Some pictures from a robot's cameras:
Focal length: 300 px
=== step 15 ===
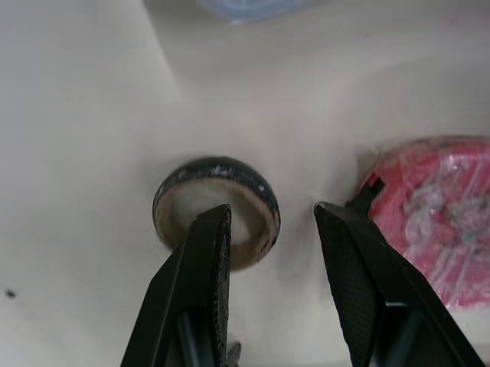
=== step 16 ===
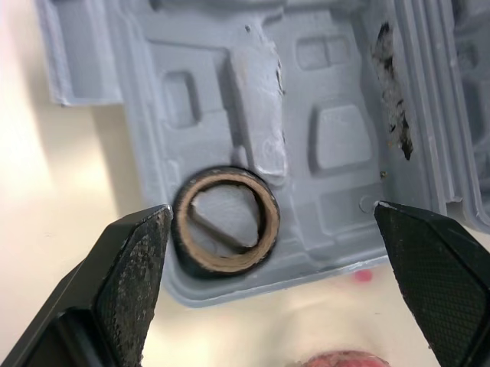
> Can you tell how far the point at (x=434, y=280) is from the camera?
7.3 cm
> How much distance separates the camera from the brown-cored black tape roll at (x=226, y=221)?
12.0 cm
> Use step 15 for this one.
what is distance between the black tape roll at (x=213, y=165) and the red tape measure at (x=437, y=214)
6.6 cm
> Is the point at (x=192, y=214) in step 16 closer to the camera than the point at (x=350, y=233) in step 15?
no
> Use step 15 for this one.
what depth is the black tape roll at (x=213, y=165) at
9.2 cm
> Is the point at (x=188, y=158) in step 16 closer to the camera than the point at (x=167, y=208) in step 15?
no
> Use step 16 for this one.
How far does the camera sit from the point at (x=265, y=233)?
12.3 cm
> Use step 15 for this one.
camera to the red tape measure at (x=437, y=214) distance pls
8.6 cm
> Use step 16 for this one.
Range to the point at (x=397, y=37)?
12.8 cm
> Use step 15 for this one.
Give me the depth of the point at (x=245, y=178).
9.3 cm
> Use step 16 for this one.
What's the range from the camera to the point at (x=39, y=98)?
11.7 cm
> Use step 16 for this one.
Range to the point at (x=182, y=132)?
12.0 cm
